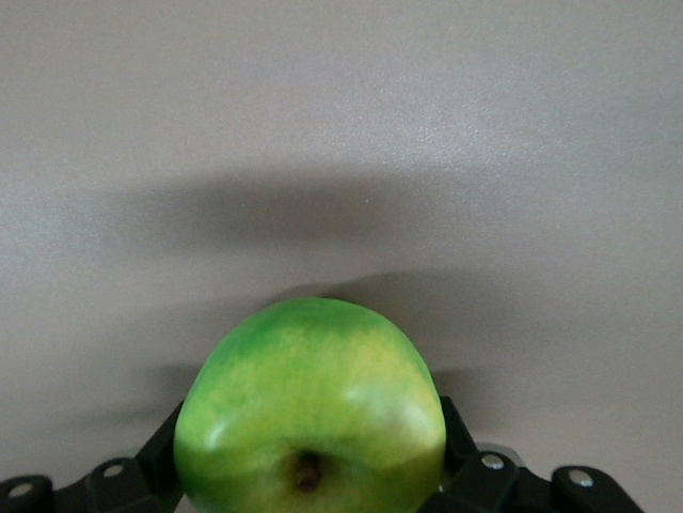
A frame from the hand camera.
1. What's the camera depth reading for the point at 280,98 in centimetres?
15.7
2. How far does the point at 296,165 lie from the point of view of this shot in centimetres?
16.1
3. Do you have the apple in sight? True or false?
True.
